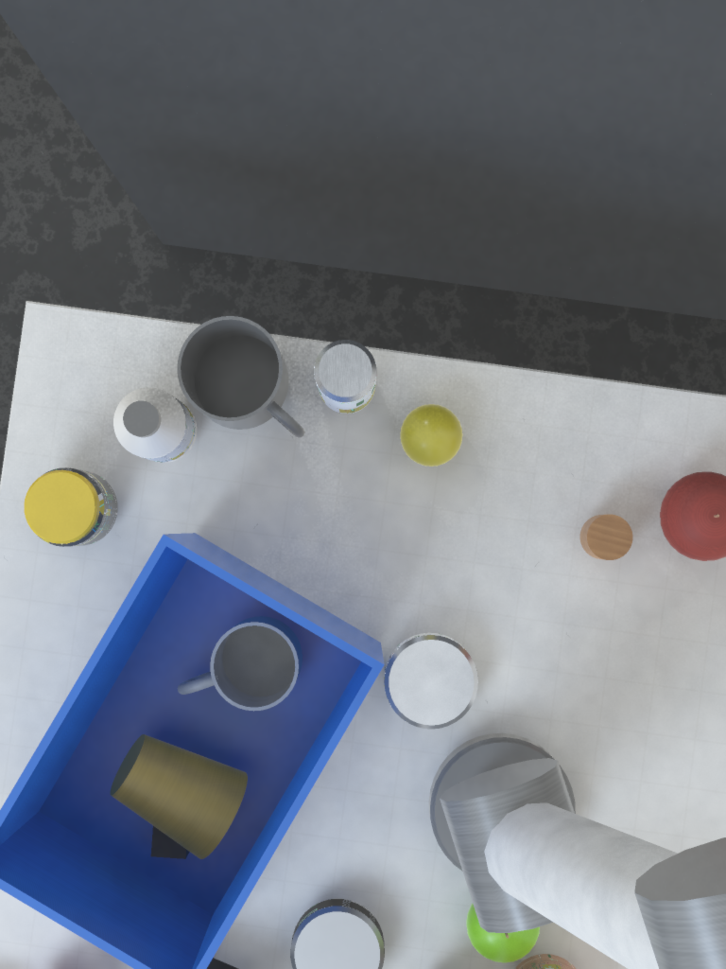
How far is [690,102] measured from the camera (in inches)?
47.11

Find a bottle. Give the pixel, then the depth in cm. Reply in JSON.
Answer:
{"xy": [154, 425], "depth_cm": 123.1}

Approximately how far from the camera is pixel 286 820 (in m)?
1.148

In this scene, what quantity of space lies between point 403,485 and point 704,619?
30.6cm

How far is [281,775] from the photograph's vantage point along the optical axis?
1.365 metres

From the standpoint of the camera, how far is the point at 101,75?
1347 millimetres

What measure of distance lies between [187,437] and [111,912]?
1.342ft

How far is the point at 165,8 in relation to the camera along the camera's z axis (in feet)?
3.738

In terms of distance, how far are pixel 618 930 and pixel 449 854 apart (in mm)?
467

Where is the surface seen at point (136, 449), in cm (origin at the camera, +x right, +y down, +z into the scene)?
(-19.4, -3.0, 126.6)

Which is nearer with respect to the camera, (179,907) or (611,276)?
(179,907)

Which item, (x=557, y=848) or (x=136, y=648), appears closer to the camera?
(x=557, y=848)

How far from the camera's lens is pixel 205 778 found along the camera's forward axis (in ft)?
4.186

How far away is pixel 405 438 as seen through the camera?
133.4cm

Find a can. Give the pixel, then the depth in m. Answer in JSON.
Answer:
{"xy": [345, 376], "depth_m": 1.244}

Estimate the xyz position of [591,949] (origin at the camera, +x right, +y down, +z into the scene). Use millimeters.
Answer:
(210, 428, 1363)

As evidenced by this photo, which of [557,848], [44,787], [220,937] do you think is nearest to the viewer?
[557,848]

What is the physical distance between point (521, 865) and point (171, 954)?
0.320 meters

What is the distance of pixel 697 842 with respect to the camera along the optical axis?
1366 mm
